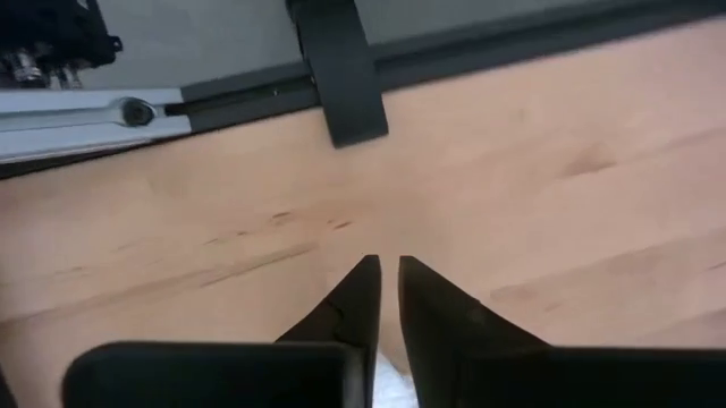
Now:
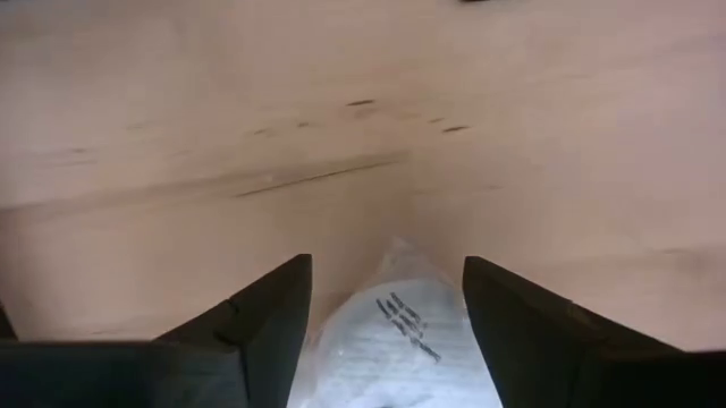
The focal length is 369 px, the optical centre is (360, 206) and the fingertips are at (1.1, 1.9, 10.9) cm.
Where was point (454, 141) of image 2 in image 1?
[343, 233]
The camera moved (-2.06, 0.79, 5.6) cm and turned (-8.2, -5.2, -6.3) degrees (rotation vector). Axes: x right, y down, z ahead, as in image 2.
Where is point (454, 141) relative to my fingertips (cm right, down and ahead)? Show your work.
In image 1: (343, 233)
Lens distortion: small
Without the rotation = (343, 233) rotated by (8.2, 5.2, 6.3) degrees = (377, 180)
Disparity in x = 377 - 454 = -77 px
Pixels from centre = 377 - 360 = 17 px
Depth = (focal length * move right - pixels from centre * move ahead) / disparity = (369 * (-2.06) - 17 * 5.6) / (-77) = (-760.14 - 95.2) / (-77) = -855.34 / (-77) = 11.1 cm
Right of the camera = (x - centre x) * depth / focal length = (454 - 360) * 11.1 / 369 = 2.8 cm
Down from the camera = (y - centre y) * depth / focal length = (141 - 206) * 11.1 / 369 = -2.0 cm
From the fingertips = (right, down, depth) - fingertips = (2.8, -2.0, 11.1) - (1.1, 1.9, 10.9) = (1.7, -3.9, 0.2) cm
Between the fingers? no
